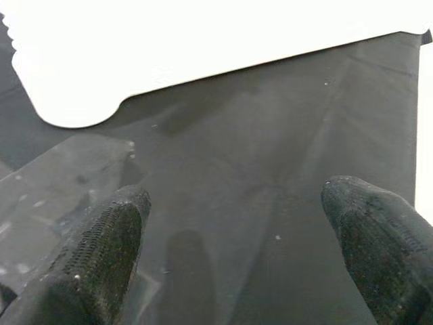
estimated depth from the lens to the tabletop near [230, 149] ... 21.3 cm.
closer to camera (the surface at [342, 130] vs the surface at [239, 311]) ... The surface at [239, 311].
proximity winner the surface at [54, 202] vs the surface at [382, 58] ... The surface at [54, 202].
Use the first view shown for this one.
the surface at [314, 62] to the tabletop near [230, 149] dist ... 18.1 cm.
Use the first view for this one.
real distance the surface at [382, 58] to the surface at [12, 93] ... 40.1 cm.
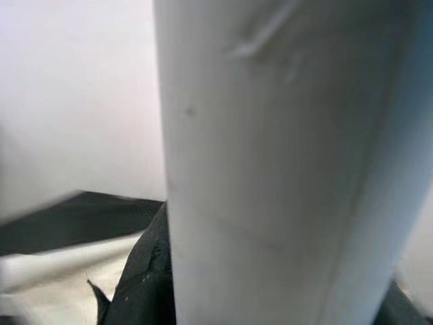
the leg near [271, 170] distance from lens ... 4.5 cm.
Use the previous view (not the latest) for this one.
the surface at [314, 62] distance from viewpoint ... 31.9 cm.
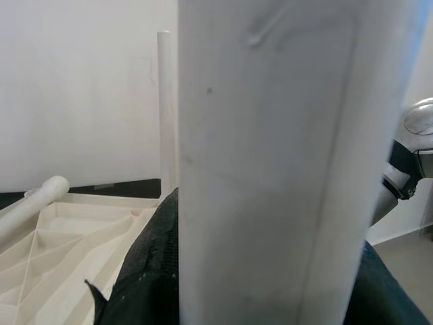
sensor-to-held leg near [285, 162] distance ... 5.4 cm.
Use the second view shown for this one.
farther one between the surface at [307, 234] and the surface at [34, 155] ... The surface at [34, 155].
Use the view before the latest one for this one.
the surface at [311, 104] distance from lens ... 4.2 cm.
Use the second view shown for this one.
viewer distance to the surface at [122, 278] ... 6.8 cm.
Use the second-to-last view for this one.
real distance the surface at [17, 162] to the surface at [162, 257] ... 94.6 cm.
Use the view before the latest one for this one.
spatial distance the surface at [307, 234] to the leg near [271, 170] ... 1.3 cm.
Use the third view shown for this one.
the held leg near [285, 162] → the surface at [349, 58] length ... 2.1 cm.
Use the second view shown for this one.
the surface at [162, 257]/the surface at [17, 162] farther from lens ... The surface at [17, 162].
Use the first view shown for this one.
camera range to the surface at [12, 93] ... 21.0 cm.
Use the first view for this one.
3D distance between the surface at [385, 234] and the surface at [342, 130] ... 20.1 cm.
